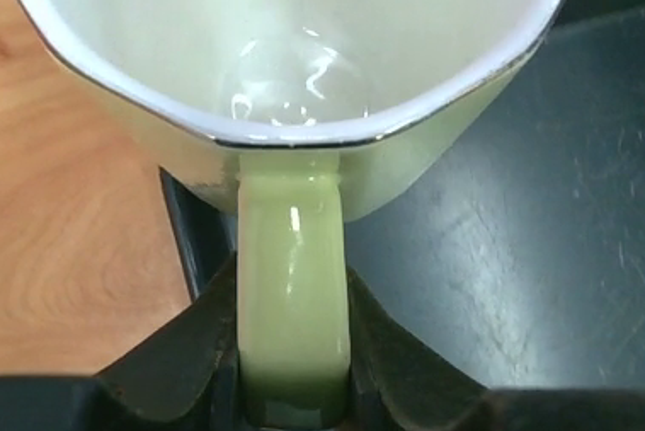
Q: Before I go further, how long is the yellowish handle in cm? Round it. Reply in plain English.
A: About 4 cm.
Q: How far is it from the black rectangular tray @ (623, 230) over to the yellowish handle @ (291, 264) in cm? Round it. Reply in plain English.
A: Somewhere around 19 cm.
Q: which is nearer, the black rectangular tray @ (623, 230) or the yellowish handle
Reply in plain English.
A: The closer one is the yellowish handle.
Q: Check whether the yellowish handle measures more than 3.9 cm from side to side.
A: No
